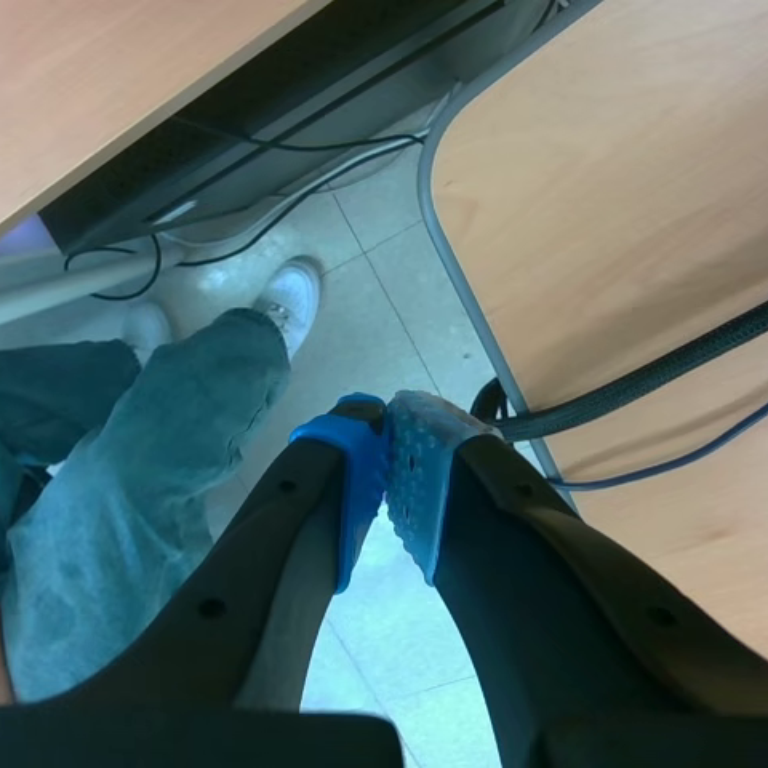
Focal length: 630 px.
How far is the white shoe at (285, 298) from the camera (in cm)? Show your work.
Physical span: about 10.2 cm
Edges: (265, 285), (313, 317)
Span in pixels = sqrt((313 - 265)^2 + (317 - 285)^2) = 58 px
Depth = focal length * physical span / span in pixels = 630 * 10.2 / 58 = 110.8 cm
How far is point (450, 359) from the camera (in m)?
1.134
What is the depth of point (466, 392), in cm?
114.9
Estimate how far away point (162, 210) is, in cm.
66.6
